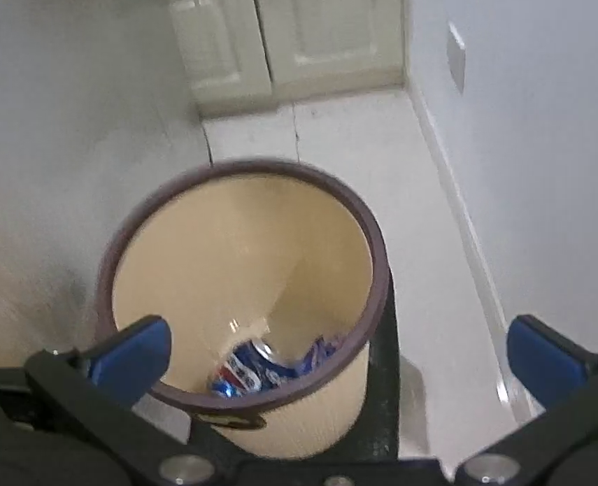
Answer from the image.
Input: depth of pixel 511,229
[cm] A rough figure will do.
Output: Roughly 73 centimetres from the viewpoint.
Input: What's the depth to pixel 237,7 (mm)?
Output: About 1103 millimetres.
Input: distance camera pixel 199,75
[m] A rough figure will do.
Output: The camera is 1.23 metres from pixel 199,75.
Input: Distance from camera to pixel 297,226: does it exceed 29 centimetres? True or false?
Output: true
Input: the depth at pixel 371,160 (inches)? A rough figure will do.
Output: Pixel 371,160 sits about 47 inches away.
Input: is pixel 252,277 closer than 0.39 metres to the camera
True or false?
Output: false
